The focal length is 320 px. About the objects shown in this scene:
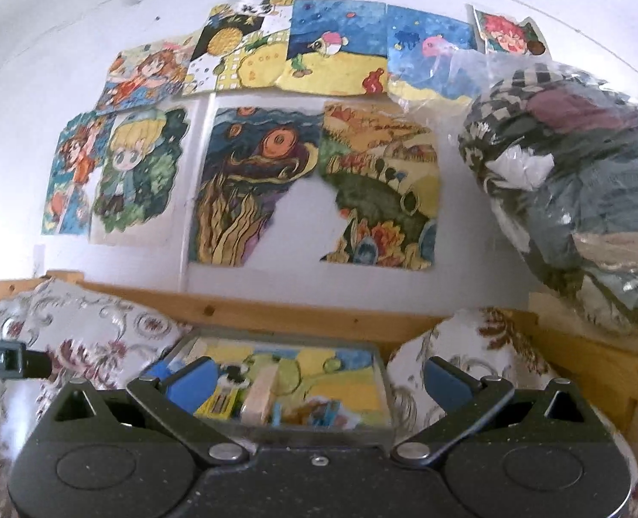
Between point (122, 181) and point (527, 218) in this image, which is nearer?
point (527, 218)

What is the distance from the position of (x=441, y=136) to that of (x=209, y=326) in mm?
638

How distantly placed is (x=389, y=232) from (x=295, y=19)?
2.044 feet

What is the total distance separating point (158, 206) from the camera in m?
0.665

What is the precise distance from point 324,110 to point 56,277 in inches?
29.04

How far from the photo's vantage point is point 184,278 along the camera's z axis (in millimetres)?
656

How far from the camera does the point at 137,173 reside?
0.672m

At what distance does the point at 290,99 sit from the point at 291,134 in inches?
3.67

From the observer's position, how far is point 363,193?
64.9 cm

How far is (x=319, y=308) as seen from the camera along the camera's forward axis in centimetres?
58.4

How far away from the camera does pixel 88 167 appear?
0.683 metres

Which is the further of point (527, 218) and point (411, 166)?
point (411, 166)

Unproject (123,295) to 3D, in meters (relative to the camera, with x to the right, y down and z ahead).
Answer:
(-0.415, 0.071, 0.584)

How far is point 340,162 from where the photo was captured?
2.144 feet

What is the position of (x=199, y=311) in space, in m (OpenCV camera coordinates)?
(-0.232, 0.100, 0.585)

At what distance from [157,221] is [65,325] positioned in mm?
332

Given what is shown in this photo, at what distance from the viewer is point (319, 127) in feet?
2.164

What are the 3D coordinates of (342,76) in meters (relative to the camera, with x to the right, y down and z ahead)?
(0.052, -0.425, 0.656)

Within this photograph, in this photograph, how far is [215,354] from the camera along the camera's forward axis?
1.788 ft

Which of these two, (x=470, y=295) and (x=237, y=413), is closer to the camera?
(x=237, y=413)

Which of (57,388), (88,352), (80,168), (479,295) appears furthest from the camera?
(80,168)

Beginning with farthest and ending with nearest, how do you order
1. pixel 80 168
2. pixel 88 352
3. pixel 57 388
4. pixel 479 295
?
pixel 80 168 > pixel 479 295 > pixel 88 352 > pixel 57 388

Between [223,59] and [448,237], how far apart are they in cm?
68.1
